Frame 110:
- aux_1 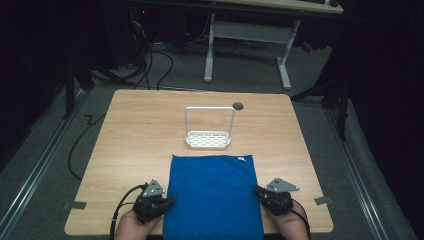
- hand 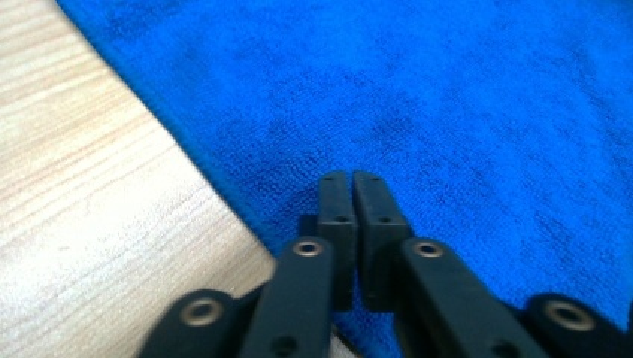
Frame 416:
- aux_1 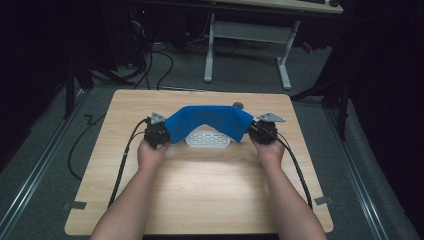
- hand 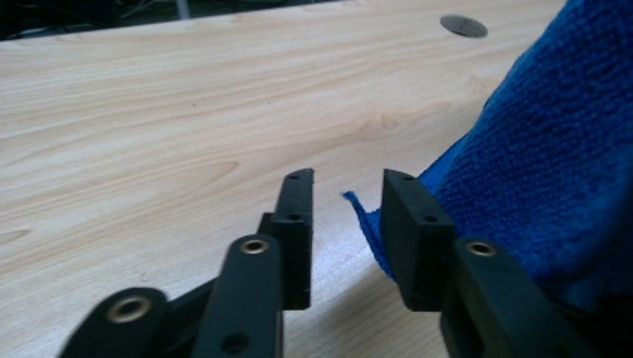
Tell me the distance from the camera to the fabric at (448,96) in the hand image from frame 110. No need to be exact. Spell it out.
Seventeen centimetres

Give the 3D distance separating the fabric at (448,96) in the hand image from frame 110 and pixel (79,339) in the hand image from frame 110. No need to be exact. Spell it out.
Eighteen centimetres

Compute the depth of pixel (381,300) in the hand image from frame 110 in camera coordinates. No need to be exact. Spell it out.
Eight centimetres

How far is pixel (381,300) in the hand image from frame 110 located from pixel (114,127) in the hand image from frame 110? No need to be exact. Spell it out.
Eleven centimetres

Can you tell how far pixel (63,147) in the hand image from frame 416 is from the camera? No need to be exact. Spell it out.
Eighteen centimetres

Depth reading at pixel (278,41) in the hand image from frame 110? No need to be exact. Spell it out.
Fifteen centimetres

